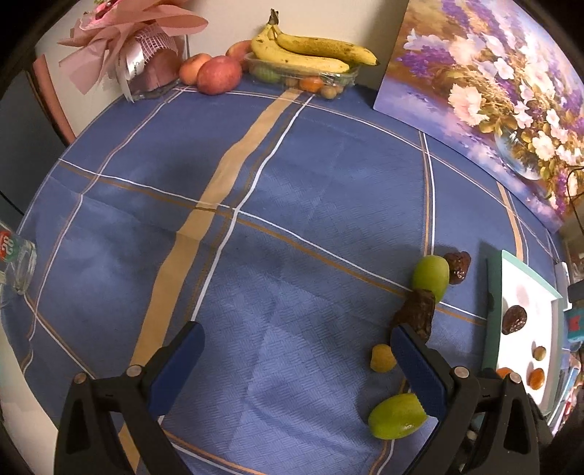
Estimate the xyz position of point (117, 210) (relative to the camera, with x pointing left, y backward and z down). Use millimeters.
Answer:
(200, -190, -52)

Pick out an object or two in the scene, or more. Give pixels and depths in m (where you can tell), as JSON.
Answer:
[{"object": "white tray", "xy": [493, 311]}, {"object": "flower painting", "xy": [493, 95]}, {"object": "blue checked tablecloth", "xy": [292, 205], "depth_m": 0.210}, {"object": "pink bouquet", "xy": [135, 48]}]

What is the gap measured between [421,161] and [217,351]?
13.25 inches

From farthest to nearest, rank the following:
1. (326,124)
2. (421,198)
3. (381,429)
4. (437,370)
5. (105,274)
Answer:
(326,124) > (421,198) > (105,274) > (381,429) > (437,370)

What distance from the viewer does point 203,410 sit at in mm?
138

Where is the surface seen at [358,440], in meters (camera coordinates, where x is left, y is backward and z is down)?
(-0.054, -0.138, 0.157)

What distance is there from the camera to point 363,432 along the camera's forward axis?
141mm

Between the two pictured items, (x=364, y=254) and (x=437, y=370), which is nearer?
(x=437, y=370)

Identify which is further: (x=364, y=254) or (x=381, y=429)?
(x=364, y=254)

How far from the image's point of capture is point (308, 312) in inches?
6.97

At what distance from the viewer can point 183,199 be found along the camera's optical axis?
202 mm

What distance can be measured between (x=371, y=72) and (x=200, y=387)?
0.546m

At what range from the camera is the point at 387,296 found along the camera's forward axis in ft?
0.621

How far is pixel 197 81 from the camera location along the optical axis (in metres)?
0.257

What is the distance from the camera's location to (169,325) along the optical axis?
0.525 ft

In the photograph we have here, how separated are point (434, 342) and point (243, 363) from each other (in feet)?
0.582

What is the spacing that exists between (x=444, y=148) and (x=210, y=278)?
1.345 ft

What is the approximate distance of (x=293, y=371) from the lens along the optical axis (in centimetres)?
15.9
